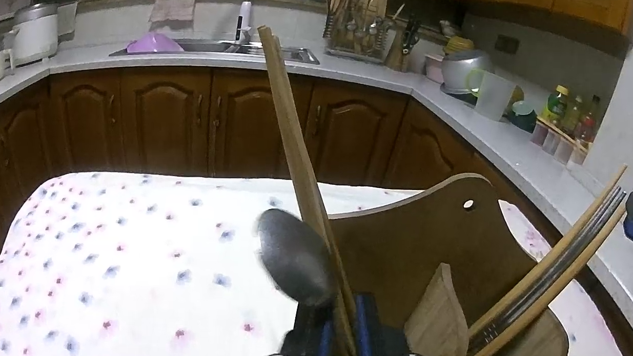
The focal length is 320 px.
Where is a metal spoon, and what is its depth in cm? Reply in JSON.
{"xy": [294, 254], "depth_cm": 9.8}
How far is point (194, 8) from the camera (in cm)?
113.4
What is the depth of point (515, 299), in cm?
16.9
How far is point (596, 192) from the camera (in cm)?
64.4
